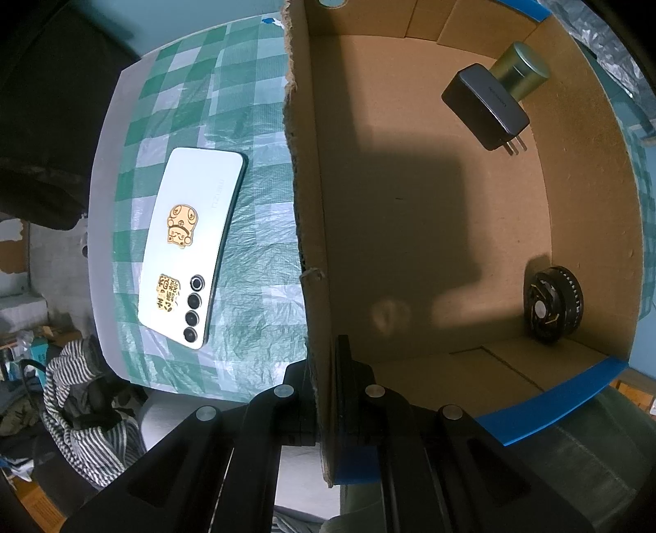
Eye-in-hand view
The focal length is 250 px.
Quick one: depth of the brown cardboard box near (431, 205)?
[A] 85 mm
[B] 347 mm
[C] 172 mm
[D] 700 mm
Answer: C
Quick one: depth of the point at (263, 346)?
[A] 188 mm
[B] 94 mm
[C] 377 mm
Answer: A
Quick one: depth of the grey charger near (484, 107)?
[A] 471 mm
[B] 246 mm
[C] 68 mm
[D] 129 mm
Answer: D
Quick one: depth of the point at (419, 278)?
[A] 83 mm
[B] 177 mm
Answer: B
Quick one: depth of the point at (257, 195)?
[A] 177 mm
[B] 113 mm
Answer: A
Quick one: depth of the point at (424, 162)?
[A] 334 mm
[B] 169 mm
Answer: B
